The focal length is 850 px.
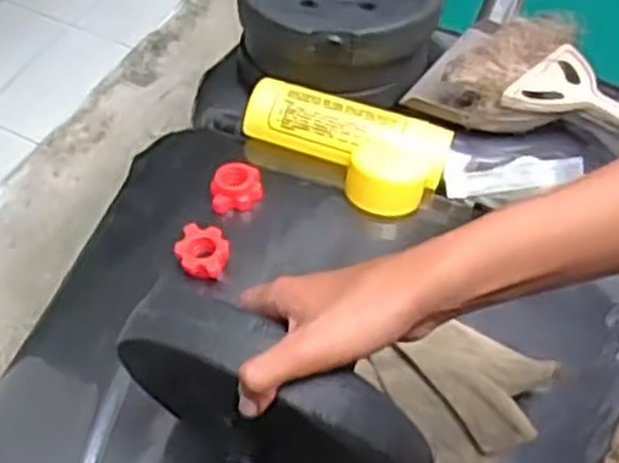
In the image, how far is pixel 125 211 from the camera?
74.8cm

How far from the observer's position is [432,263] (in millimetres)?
403

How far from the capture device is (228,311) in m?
0.436

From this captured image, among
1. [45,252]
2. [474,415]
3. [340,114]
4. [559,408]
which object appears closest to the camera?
[474,415]

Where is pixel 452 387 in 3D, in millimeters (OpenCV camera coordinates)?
(93, 103, 576)

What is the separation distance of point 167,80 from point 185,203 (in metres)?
1.018

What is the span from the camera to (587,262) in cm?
41.1

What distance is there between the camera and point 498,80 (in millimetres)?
779

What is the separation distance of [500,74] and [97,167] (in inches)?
36.44

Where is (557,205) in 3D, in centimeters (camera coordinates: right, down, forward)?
(11.1, -1.2, 40.6)

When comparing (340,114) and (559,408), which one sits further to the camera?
(340,114)

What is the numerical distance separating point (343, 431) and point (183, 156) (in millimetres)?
399

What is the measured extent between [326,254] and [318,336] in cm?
34.2

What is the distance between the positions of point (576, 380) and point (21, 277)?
38.50 inches

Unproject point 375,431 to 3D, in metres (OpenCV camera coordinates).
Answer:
(0.032, 0.099, 0.427)

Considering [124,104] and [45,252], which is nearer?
[45,252]

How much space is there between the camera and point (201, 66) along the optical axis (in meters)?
1.721

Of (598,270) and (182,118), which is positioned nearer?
(598,270)

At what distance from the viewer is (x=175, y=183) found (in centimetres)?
74.0

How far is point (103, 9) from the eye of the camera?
7.327 feet

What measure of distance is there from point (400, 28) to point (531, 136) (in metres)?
0.167

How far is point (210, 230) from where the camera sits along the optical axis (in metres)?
0.666

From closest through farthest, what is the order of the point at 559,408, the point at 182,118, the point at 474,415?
the point at 474,415
the point at 559,408
the point at 182,118
